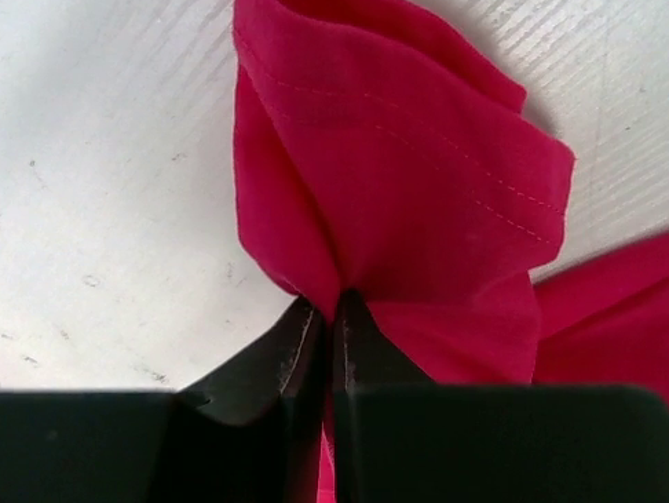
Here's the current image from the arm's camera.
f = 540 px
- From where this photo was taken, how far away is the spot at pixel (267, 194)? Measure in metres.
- about 0.124 metres
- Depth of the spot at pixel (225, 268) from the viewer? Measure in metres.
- about 0.155 metres
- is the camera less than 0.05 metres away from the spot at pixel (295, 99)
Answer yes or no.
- no
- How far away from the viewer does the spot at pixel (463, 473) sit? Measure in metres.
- about 0.031 metres
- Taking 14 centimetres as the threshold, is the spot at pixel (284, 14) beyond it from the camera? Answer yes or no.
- no
